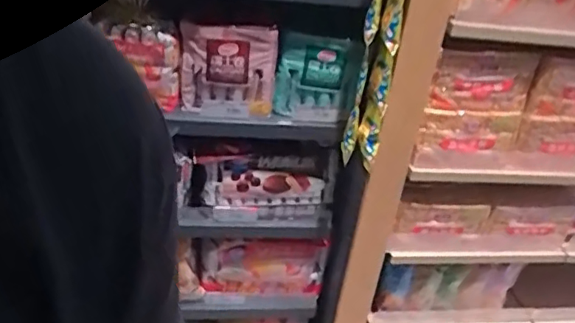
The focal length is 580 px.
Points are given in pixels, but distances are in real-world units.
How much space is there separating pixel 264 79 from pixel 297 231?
395 mm

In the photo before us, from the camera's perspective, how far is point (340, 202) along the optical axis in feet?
4.199

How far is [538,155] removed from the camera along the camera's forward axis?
4.030ft

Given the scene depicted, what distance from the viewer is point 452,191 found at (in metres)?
1.240

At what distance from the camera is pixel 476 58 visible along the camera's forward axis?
1037mm

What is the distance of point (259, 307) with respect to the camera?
1.477 m

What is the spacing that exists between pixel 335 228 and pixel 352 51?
439mm

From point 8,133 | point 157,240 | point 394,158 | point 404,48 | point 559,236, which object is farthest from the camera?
point 559,236

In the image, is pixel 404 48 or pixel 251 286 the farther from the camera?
pixel 251 286

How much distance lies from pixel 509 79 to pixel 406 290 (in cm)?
54.0

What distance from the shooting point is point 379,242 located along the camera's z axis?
50.95 inches

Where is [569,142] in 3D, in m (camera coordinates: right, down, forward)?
(0.552, -0.037, 1.140)

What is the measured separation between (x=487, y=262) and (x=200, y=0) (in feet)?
2.833

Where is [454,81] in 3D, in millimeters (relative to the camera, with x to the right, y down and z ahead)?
(315, -151, 1097)

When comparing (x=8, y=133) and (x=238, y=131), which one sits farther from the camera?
(x=238, y=131)

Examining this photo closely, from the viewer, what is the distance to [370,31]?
101.2cm

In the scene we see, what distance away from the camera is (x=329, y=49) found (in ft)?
3.663

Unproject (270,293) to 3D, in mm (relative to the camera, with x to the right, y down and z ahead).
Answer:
(-41, 322, 1422)

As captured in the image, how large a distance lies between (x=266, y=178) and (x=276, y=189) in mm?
38

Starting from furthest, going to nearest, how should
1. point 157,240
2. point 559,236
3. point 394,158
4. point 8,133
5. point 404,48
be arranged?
point 559,236, point 394,158, point 404,48, point 157,240, point 8,133

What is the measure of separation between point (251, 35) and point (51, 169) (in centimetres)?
86.9

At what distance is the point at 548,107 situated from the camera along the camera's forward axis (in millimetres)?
1102

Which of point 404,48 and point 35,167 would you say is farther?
point 404,48
